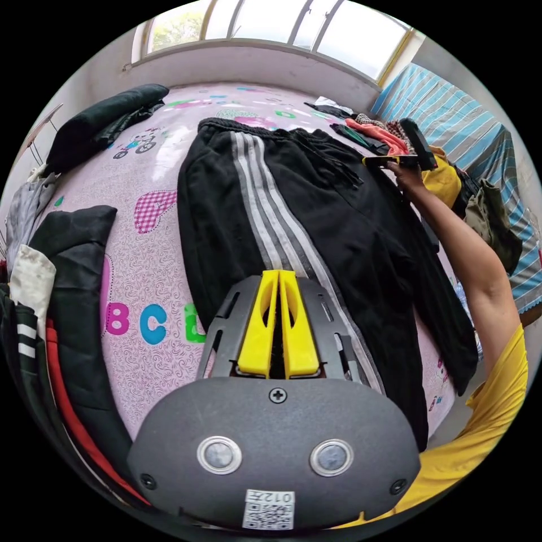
Query: i need the depth for the point at (261, 337)
Round it.
Result: 3 inches
Query: Let me know the depth of the point at (167, 180). Round it.
Result: 7 inches
Query: Tell which is farther away: the point at (175, 147) or the point at (135, 265).
Result: the point at (175, 147)
